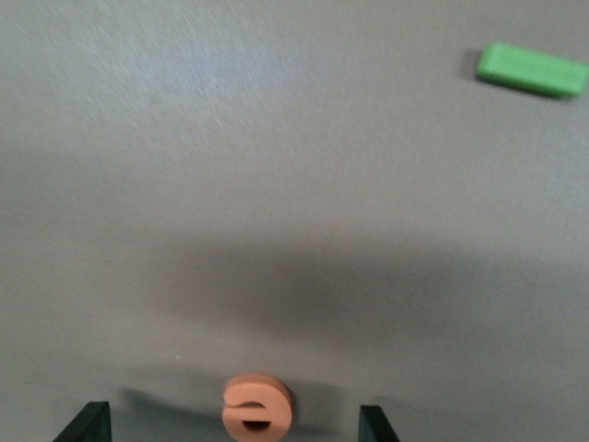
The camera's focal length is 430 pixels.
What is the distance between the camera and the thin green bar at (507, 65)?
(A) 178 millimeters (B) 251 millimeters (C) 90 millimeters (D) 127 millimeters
D
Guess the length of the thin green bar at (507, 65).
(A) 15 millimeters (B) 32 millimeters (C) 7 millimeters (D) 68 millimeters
B
